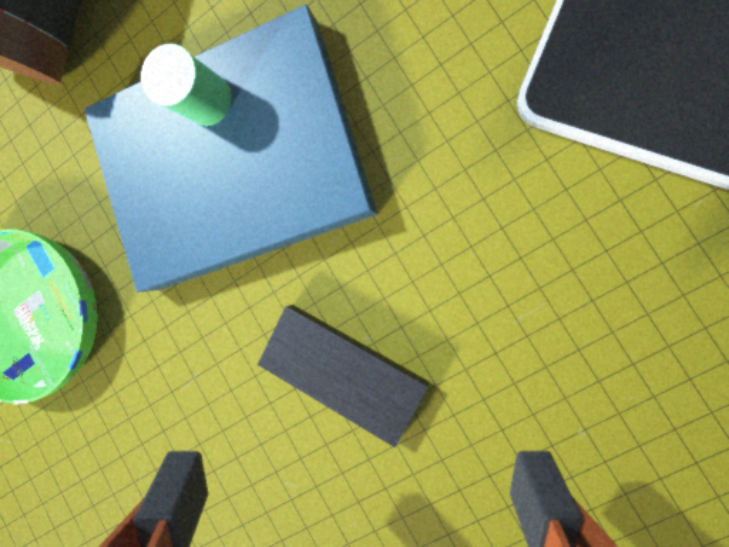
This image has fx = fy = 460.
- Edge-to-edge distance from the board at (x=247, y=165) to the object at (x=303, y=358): 2.4 cm
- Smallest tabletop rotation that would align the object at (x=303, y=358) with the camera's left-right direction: 27°
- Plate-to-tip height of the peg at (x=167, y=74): 2.5 cm
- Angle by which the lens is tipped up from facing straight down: 13°
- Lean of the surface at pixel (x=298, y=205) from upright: 90°
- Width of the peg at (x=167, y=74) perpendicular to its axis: 2.1 cm
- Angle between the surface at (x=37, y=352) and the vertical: 90°
